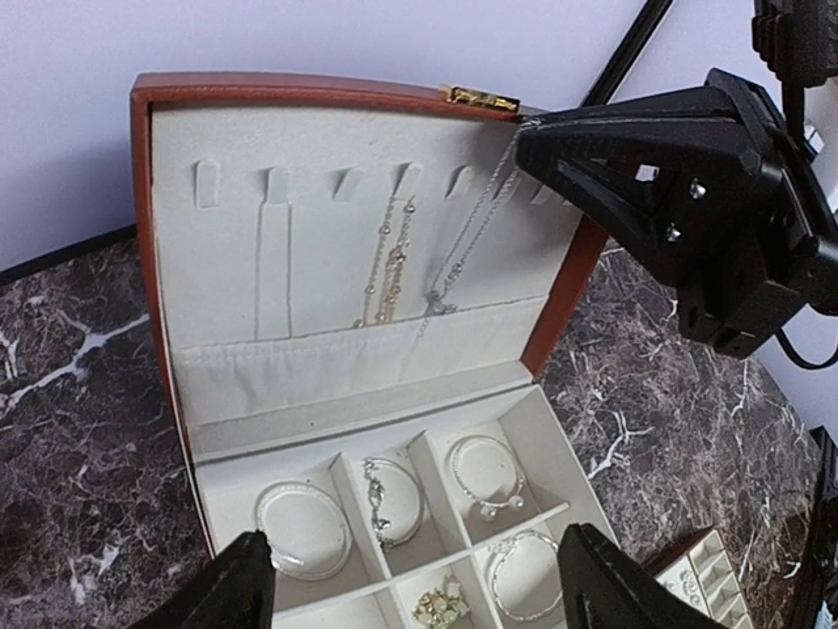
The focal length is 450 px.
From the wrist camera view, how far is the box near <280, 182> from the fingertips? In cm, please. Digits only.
12.6
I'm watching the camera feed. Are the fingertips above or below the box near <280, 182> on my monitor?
below
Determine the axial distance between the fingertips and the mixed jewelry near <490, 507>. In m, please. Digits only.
0.145
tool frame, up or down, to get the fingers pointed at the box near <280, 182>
up
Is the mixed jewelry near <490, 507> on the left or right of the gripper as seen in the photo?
right
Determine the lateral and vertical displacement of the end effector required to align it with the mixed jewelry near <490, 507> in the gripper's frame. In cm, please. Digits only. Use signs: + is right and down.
5.3, 14.8
